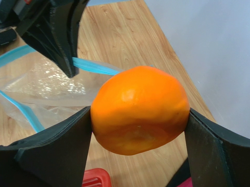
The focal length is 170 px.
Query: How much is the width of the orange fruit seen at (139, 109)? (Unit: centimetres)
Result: It's about 7.4 cm across.
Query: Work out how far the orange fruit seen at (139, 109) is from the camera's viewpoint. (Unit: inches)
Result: Roughly 4.2 in.
